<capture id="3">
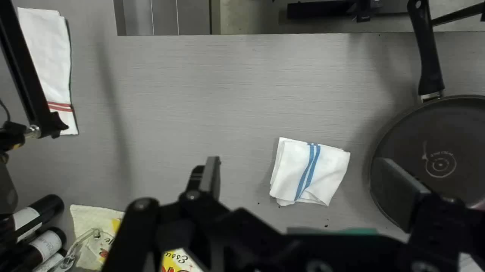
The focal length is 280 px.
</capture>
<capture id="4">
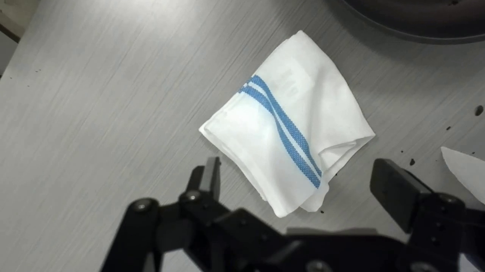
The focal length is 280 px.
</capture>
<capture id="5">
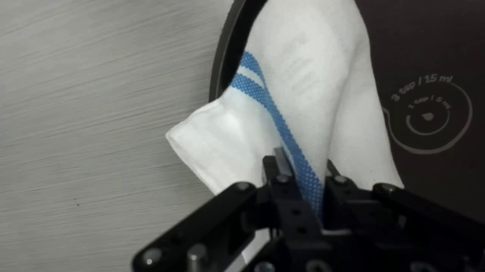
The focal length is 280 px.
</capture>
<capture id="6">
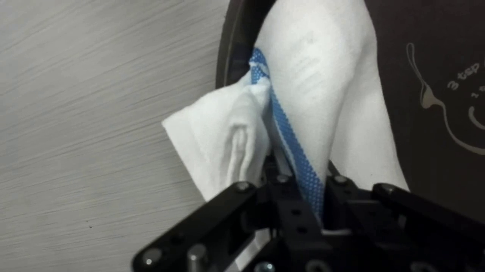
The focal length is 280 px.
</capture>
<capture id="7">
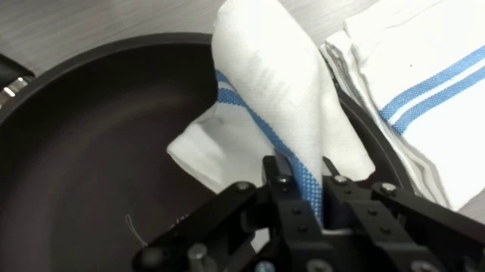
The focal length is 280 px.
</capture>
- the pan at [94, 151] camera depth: 22.3 centimetres
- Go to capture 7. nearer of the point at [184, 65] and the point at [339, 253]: The point at [339, 253]
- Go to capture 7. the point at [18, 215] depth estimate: 21.0 centimetres
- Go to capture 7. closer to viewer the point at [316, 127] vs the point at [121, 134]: The point at [316, 127]
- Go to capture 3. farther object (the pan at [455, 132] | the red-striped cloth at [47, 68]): The red-striped cloth
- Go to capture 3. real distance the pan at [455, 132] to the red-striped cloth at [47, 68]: 104.0 centimetres
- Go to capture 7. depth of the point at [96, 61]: 17.7 centimetres
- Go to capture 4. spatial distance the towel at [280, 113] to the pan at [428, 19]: 18.0 centimetres
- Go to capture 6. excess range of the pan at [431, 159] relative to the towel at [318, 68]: 5.0 centimetres
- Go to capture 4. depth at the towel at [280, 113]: 31.4 centimetres
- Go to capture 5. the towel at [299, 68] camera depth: 14.8 centimetres
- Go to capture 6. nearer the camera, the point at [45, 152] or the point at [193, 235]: The point at [193, 235]
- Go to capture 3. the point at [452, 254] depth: 8.1 centimetres
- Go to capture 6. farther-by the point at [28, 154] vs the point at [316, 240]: 20.0 centimetres
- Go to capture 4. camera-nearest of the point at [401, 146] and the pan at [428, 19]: The pan at [428, 19]
